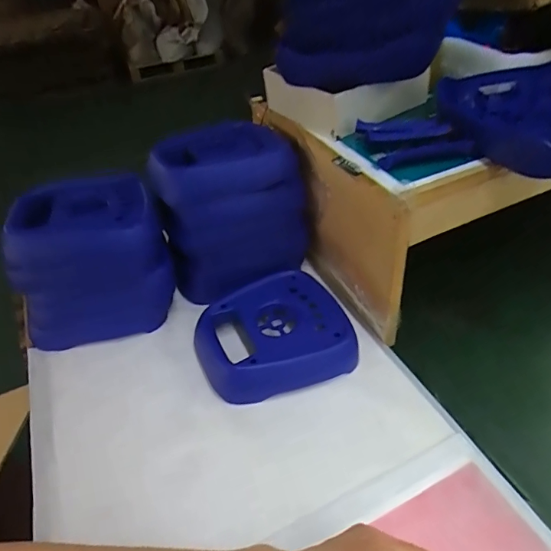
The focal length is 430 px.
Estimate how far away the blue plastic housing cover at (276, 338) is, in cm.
51.7
